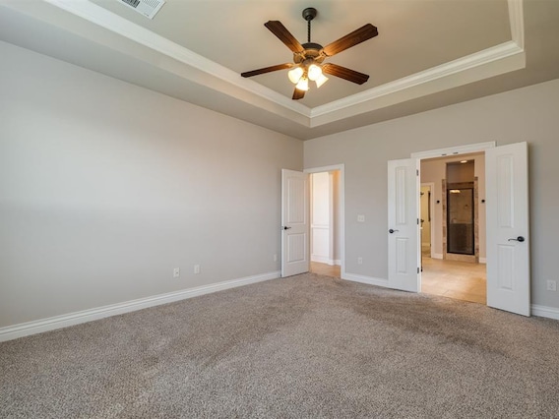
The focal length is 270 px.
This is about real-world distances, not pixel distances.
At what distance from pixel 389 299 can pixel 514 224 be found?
1782mm

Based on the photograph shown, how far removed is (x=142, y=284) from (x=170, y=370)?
1.67 m

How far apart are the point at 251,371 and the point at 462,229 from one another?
7282mm

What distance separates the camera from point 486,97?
3.85 m

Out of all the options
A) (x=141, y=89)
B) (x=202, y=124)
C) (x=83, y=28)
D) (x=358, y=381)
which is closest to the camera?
(x=358, y=381)

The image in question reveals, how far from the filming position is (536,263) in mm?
3512

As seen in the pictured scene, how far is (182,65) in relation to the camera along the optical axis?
3.16 meters

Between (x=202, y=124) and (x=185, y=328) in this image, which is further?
(x=202, y=124)

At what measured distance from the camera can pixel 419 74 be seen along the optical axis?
3695mm

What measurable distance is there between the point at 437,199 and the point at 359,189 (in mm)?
3979

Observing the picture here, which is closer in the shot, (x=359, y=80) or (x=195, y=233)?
(x=359, y=80)

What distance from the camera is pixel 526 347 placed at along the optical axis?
2.60 m

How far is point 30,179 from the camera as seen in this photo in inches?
104

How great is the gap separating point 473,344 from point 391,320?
0.78m

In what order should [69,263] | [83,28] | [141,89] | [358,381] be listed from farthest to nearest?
[141,89] → [69,263] → [83,28] → [358,381]

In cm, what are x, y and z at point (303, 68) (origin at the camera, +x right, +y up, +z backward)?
(22, 134, -261)

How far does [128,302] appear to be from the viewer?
3322mm

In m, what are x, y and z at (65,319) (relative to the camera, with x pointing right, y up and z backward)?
(-2.30, -1.18, -2.84)

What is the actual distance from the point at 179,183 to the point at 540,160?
4611mm

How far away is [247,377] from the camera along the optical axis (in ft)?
6.65

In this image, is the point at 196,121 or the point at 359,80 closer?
the point at 359,80

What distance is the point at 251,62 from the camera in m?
3.34

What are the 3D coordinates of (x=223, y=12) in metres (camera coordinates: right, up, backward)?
(-0.52, 1.84, -2.54)
